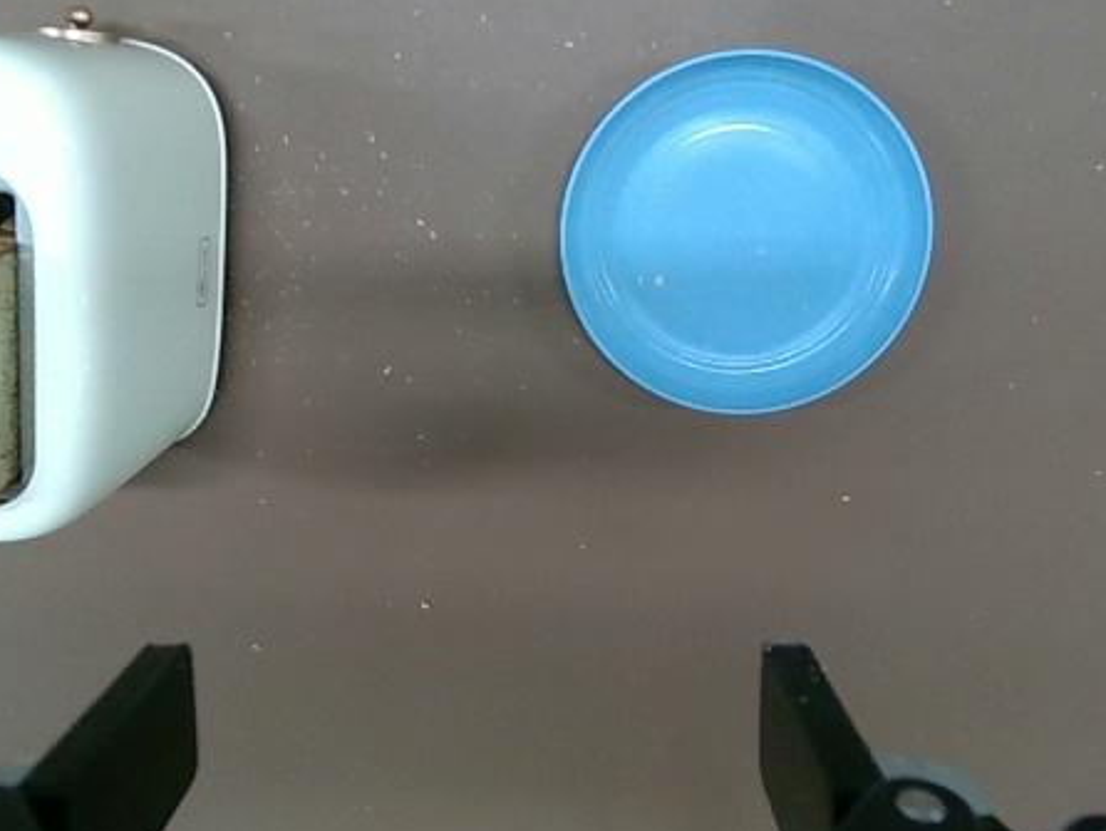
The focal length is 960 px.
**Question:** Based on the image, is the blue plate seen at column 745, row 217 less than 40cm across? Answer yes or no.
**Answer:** Yes.

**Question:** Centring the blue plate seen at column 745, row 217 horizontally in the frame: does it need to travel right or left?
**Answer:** left

